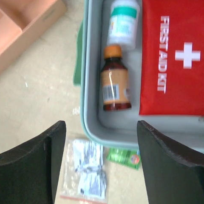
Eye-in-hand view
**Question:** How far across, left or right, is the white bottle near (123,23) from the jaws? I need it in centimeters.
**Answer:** 3.2 cm right

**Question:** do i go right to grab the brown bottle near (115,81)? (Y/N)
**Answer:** Y

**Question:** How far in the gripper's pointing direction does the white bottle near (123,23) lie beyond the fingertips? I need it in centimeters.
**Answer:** about 17.8 cm

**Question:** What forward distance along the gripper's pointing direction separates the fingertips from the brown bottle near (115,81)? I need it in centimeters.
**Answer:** about 11.7 cm

